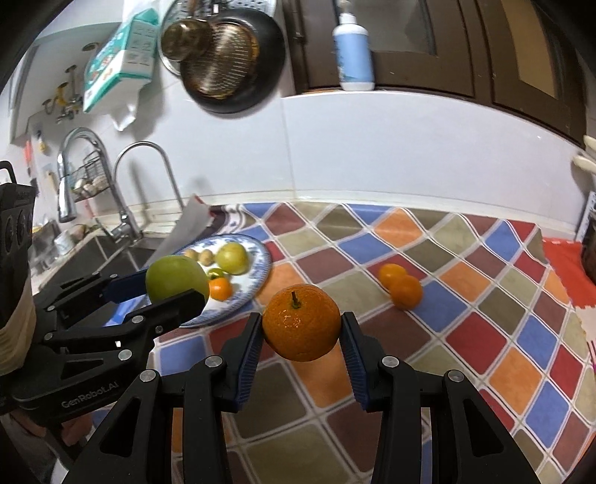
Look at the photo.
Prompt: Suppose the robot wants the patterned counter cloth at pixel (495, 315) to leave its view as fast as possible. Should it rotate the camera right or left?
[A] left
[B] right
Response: [A]

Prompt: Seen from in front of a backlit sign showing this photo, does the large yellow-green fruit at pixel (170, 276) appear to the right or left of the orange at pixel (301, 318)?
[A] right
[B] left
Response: [B]

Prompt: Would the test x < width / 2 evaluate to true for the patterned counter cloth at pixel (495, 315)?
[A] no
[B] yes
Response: [A]

